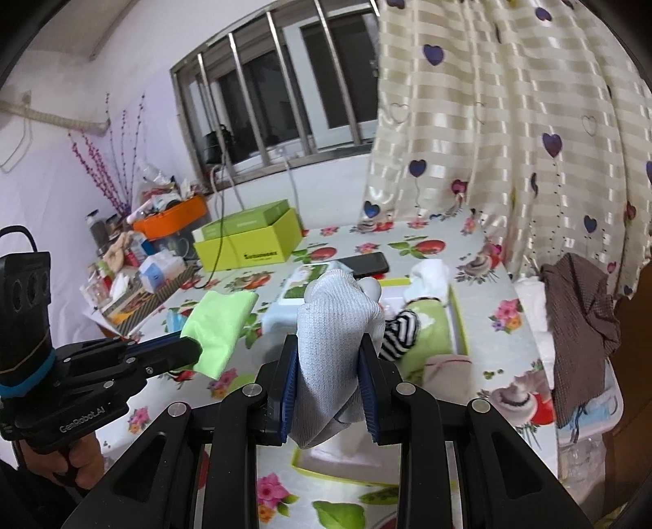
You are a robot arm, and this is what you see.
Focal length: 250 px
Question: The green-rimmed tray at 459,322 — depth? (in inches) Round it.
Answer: 11 in

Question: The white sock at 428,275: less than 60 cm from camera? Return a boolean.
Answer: true

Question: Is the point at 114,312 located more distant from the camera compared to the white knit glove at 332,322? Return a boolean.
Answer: true

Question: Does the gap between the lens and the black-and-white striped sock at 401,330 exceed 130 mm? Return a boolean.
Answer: true

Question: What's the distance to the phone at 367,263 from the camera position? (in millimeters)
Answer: 486 mm

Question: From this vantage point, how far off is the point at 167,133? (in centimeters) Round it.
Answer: 69 cm

